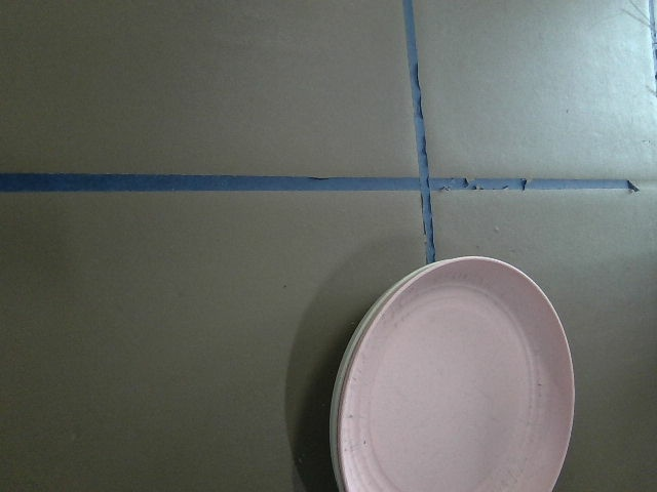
### Give the 3D distance separating pixel 477,259 and pixel 635,347. Reply in plain English.
Roughly 12.1 inches.

### Pixel 635,347 — depth? Reply in plain English.
Roughly 20.8 inches from the viewpoint.

### Distance of pixel 488,431 relative to pixel 223,277? Reply in plain English.
Just about 9.9 inches.

### Depth to pixel 183,341, please. Reply in plain English.
11.2 inches, roughly.

### How far back from the lens is pixel 513,380? Reply in plain English.
Close to 15.8 inches.

### Between pixel 477,259 and pixel 223,277, what's closest to the camera? Reply in plain English.
Pixel 223,277 is closest.

### Check: pixel 488,431 nearer than 6.7 inches to camera? True or false?
false

